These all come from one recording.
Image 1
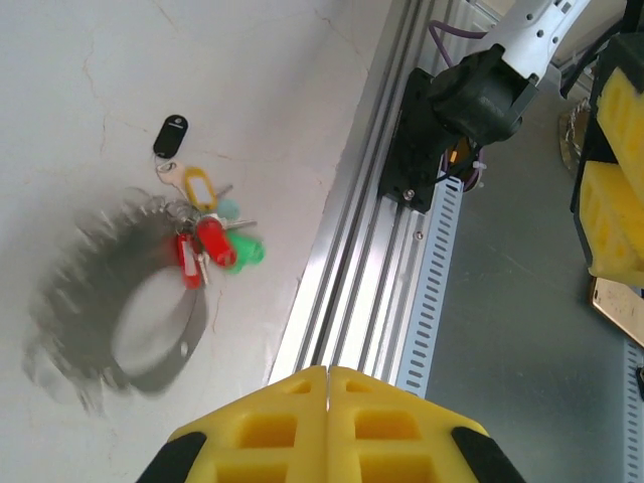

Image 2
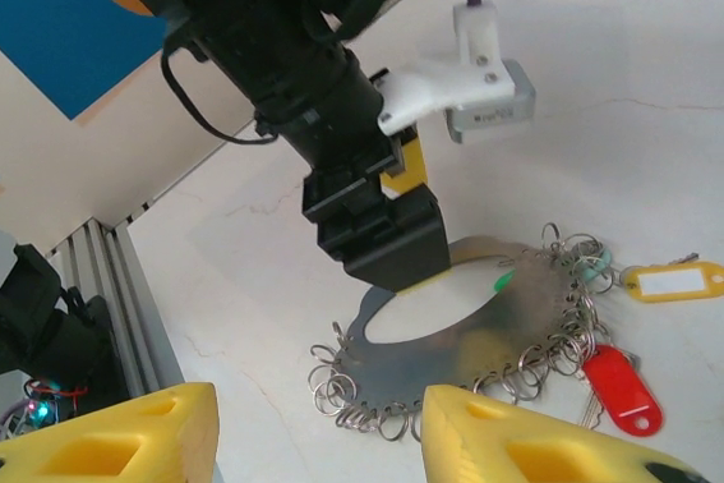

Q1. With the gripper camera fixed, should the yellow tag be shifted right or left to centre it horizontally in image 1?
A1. right

